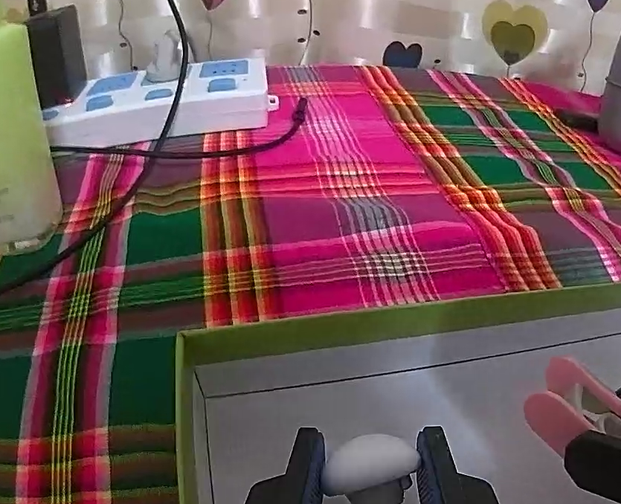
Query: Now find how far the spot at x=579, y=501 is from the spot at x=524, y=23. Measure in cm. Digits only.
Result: 46.9
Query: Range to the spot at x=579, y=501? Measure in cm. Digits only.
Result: 11.4
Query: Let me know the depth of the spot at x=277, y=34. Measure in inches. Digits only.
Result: 15.5
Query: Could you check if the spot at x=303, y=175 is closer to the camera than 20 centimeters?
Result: No.
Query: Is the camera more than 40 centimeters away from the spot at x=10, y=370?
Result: No.
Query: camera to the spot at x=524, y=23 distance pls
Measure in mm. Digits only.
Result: 413
